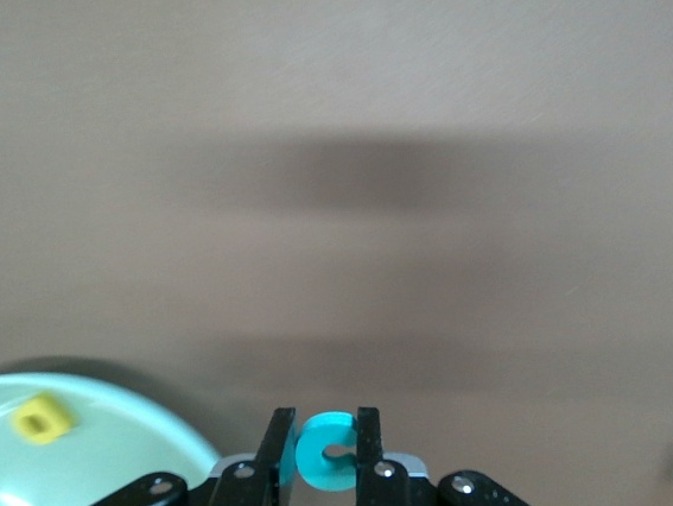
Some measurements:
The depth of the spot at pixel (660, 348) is 0.201 meters.
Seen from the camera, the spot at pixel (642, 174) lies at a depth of 0.181 meters.
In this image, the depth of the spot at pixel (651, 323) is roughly 0.198 meters.
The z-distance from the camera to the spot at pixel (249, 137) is 0.192 meters.
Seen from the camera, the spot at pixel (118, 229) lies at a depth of 0.210 meters.
